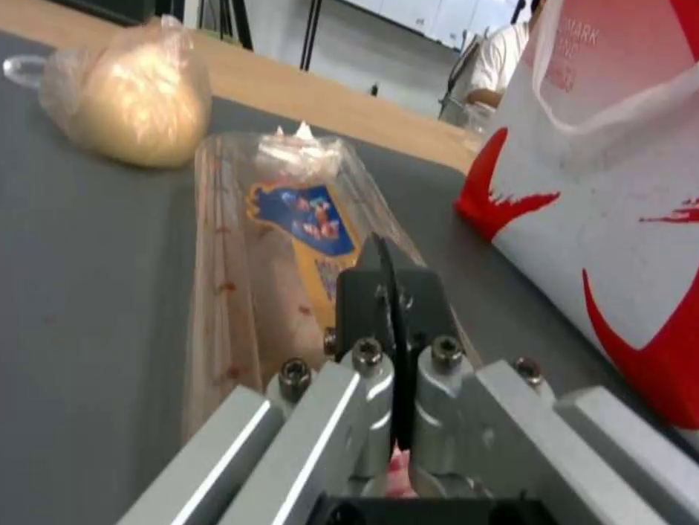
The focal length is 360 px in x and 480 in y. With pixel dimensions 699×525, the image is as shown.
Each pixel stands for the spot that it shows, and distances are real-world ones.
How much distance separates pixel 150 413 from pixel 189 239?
0.096 meters

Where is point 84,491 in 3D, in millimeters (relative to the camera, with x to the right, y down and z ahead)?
(-83, 54, 111)

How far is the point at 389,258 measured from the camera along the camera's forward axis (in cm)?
13.2

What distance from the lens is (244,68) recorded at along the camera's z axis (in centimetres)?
51.2

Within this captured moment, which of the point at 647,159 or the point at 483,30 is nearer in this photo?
the point at 647,159

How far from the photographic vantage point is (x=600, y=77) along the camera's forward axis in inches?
9.45

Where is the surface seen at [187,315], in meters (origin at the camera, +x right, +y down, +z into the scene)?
(-0.077, 0.019, 0.172)

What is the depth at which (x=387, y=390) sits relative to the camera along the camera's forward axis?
0.090 metres

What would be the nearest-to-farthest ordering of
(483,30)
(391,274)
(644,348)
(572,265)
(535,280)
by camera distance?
(391,274), (644,348), (572,265), (535,280), (483,30)

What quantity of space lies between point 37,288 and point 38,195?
0.062m

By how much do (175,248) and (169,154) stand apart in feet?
0.237

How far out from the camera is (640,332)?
241mm

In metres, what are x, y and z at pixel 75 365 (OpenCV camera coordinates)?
(-0.105, 0.030, 0.137)

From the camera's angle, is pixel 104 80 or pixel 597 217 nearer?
pixel 104 80

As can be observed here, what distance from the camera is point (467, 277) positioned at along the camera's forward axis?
11.84 inches

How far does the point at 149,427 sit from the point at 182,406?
1.3 centimetres

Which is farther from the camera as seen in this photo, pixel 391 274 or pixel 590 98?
pixel 590 98

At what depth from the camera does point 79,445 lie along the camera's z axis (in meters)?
0.120

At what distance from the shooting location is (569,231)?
0.274 m

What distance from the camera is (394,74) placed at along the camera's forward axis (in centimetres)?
306.4

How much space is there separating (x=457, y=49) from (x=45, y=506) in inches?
132.80

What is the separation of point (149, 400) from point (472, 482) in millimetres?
118

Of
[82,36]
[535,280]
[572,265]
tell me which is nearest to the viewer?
[572,265]
